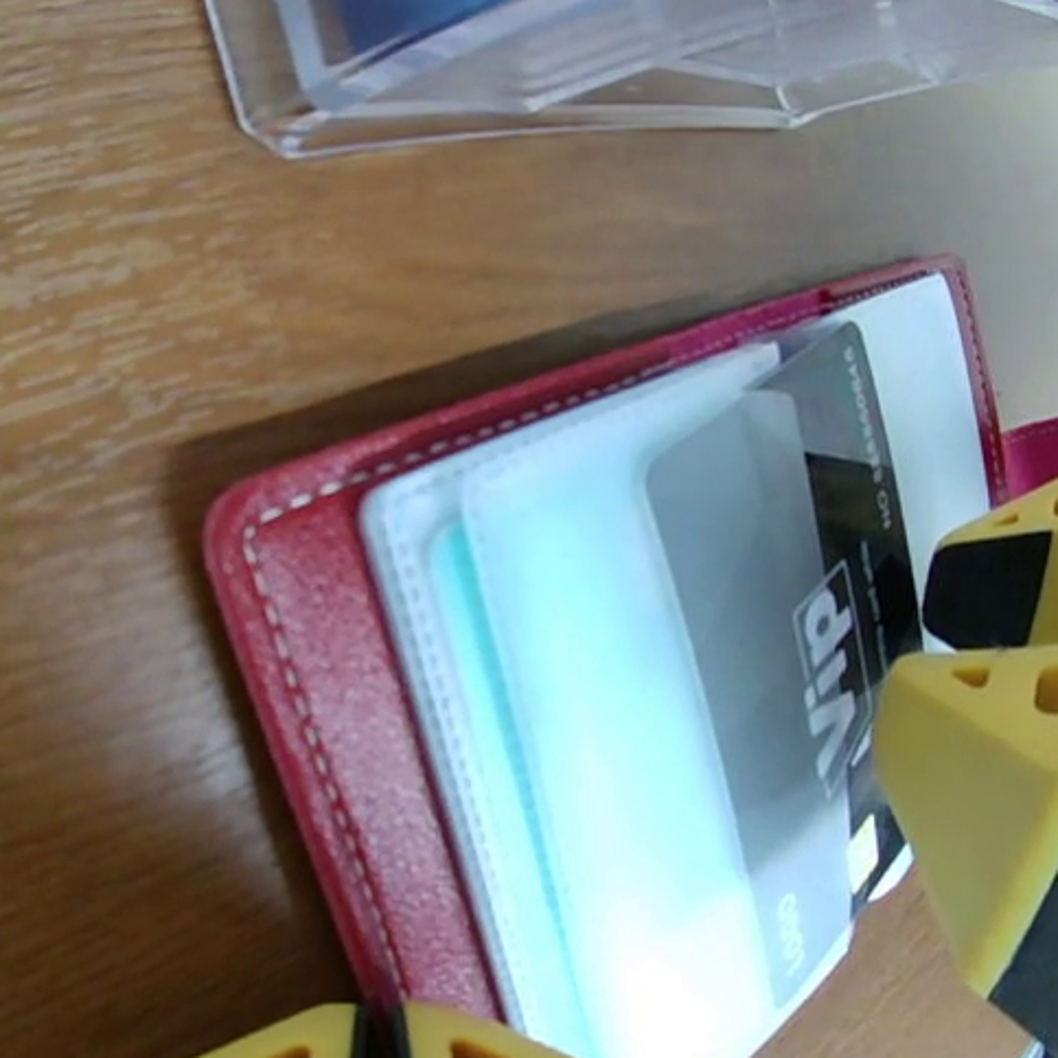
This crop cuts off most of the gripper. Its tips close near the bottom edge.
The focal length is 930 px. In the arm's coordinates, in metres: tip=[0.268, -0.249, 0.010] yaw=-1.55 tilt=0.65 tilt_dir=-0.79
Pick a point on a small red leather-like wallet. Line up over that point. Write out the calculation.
Small red leather-like wallet: pixel (303, 688)
Going straight down, the gripper lands at: (401, 1007)
Error right in the image ≈ -0.013 m
Error up in the image ≈ 0.037 m
Image right, in the arm's axes = (cos(yaw), sin(yaw)) = (cos(-1.55), sin(-1.55)) = (0.021, -1.000)
Image up, in the arm's axes = (-sin(yaw), cos(yaw)) = (1.000, 0.021)
Move = error right · image right + error up · image up = -0.013 · (0.021, -1.000) + 0.037 · (1.000, 0.021) = (0.037, 0.014) m
Goal = tip + move = (0.268, -0.249) + (0.037, 0.014) = (0.305, -0.235) m
Length of the move = √(0.037² + 0.014²) = 0.040 m
Already lined up (within 0.02 m)? 0.040 ≥ 0.02, so no
